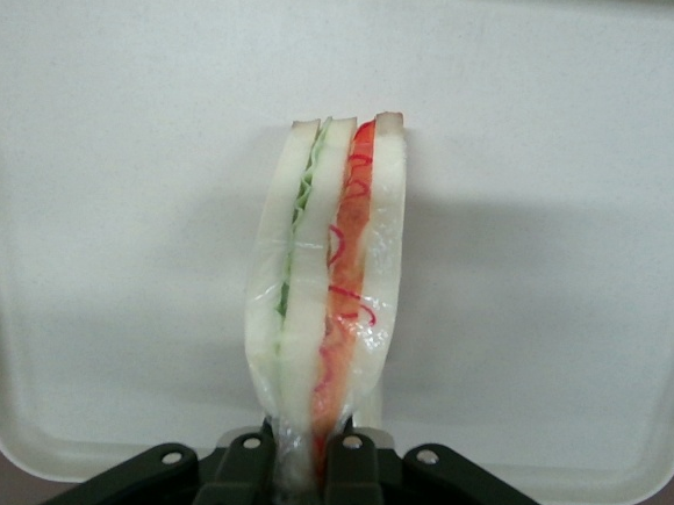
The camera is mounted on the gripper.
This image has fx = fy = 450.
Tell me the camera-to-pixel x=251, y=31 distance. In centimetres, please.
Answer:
19.5 cm.
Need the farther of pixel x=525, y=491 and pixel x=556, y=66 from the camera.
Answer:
Pixel x=525, y=491.
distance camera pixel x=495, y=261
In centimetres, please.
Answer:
22.3 cm.
